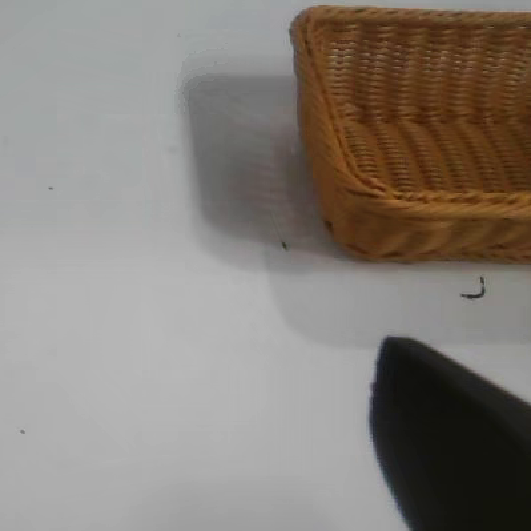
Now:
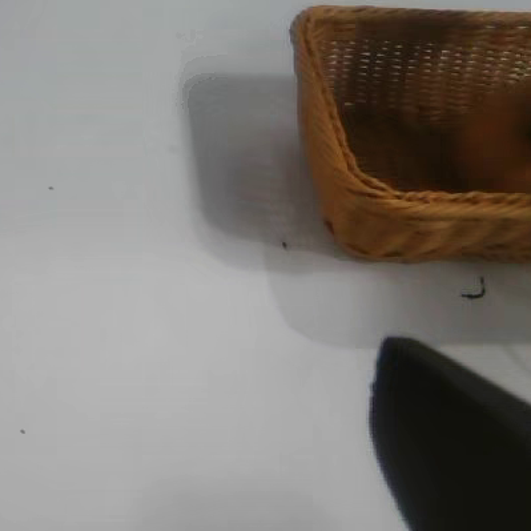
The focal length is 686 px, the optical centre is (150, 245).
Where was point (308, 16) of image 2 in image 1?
[308, 17]
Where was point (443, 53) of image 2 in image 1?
[443, 54]
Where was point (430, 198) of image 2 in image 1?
[430, 198]
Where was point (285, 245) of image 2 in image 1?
[285, 245]
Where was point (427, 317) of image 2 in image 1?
[428, 317]
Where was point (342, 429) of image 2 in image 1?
[343, 429]
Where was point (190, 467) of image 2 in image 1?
[191, 468]
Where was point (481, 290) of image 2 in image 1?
[481, 290]
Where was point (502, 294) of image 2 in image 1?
[502, 295]
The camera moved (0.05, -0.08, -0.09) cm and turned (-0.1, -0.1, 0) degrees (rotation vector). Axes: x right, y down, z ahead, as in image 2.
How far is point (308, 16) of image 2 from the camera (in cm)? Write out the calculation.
Same point in image 1: (308, 17)
Lens distortion: small
With the camera's turn undone = (308, 17) rotated by (0.1, 0.1, 0) degrees = (309, 16)
Parallax in x = 309 - 308 = 1 px, too small to triangulate
Depth by eye ~ 49.8 cm
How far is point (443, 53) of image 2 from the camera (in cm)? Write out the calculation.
Same point in image 1: (443, 54)
Lens distortion: small
With the camera's turn undone = (443, 54) rotated by (0.1, 0.1, 0) degrees = (445, 53)
Parallax in x = 445 - 443 = 2 px, too small to triangulate
Depth by eye ~ 51.5 cm
